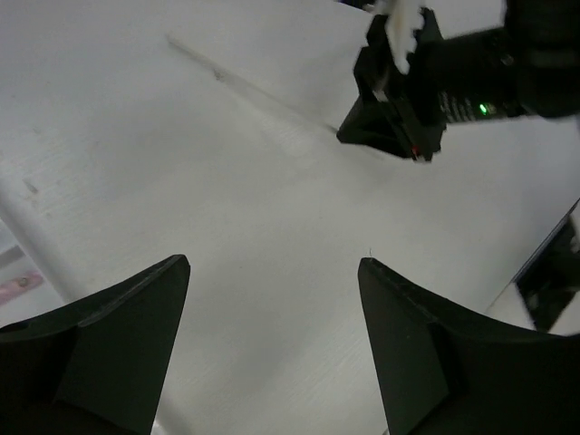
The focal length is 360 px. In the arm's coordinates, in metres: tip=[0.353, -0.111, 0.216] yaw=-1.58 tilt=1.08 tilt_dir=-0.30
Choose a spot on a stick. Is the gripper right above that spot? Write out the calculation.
Stick: at (246, 83)
Spot straight below the gripper: (181, 265)
Gap right in the image ≈ 0.056 m
Gap up in the image ≈ 0.184 m
Image right, in the arm's axes = (cos(yaw), sin(yaw)) = (cos(-1.58), sin(-1.58)) = (-0.009, -1.000)
Image up, in the arm's axes = (-sin(yaw), cos(yaw)) = (1.000, -0.009)
Move = gap right * image right + gap up * image up = 0.056 * (-0.009, -1.000) + 0.184 * (1.000, -0.009) = (0.183, -0.058) m
Target = tip + move = (0.353, -0.111) + (0.183, -0.058) = (0.536, -0.169) m
Distance to move = sqrt(0.183^2 + (-0.058)^2) = 0.192 m
Lined up (within 0.02 m)? 0.192 >= 0.02, so no
